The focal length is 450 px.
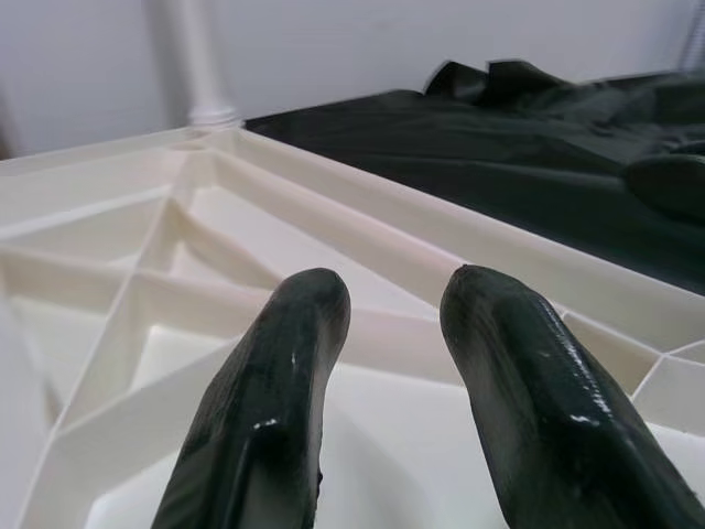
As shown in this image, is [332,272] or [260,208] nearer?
[332,272]

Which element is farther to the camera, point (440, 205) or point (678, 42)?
point (678, 42)

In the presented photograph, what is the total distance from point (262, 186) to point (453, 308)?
10.65 inches

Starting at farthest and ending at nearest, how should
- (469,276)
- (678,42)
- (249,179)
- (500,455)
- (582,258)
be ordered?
(678,42), (249,179), (582,258), (469,276), (500,455)

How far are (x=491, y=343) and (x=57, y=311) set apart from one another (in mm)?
213

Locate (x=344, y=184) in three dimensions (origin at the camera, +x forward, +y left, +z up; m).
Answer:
(0.309, 0.008, 0.053)

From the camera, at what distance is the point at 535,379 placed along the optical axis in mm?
60

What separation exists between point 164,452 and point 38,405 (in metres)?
0.052

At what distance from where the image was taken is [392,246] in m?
0.252

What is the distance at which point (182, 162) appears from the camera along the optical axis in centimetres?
37.7

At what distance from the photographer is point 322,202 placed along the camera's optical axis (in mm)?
302

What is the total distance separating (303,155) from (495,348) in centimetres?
29.9

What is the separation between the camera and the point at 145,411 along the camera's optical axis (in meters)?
0.150

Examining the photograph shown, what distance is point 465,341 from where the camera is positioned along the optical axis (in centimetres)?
8.5

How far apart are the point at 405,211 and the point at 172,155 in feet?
0.731

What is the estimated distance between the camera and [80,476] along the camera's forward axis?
0.435ft

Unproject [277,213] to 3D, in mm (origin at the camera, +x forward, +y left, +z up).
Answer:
(310, 55, 33)

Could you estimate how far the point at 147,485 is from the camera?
0.448 ft

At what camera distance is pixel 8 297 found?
21.9 centimetres

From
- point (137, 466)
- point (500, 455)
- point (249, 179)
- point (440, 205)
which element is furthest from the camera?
point (249, 179)

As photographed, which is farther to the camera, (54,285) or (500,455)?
(54,285)

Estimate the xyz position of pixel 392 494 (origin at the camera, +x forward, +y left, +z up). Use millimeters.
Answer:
(128, -11, -67)

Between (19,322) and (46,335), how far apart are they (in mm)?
21
